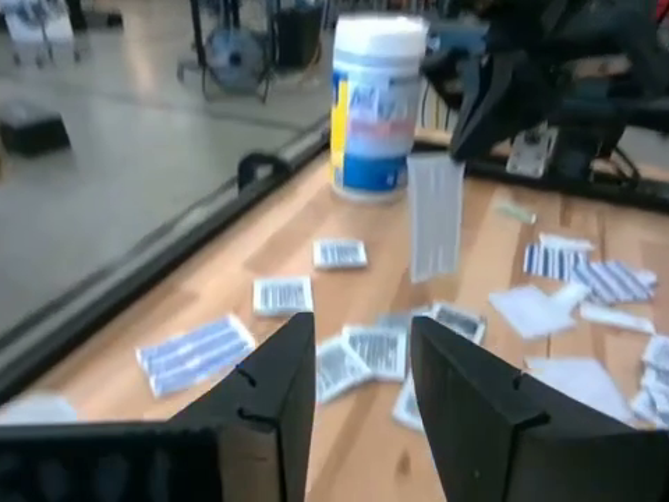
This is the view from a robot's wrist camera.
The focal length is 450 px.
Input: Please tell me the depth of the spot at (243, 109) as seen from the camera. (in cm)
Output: 348.3 centimeters
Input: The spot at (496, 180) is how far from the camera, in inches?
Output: 25.9 inches
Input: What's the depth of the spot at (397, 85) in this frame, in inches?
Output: 20.0 inches
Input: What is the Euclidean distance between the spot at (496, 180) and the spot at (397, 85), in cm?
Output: 23.8 centimeters
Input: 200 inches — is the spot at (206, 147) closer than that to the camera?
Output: Yes
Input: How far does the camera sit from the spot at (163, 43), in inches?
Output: 194.8 inches
